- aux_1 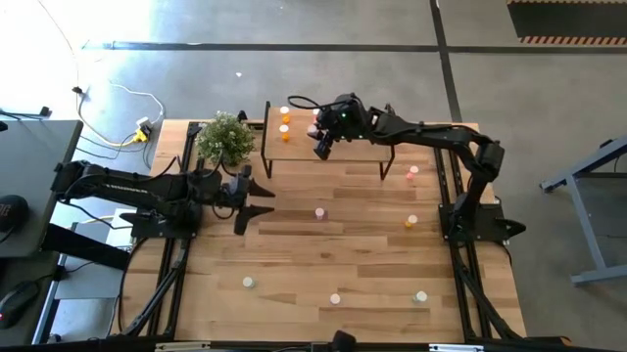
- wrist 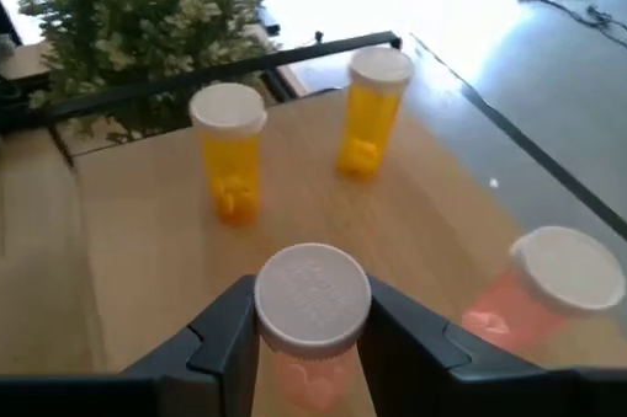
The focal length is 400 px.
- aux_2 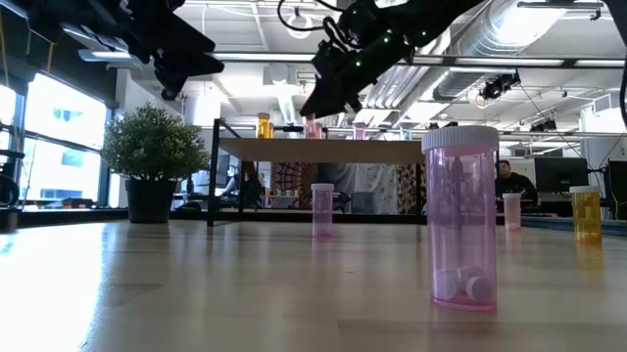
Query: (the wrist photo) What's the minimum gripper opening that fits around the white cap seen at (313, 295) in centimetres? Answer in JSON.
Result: {"value_cm": 2.6}
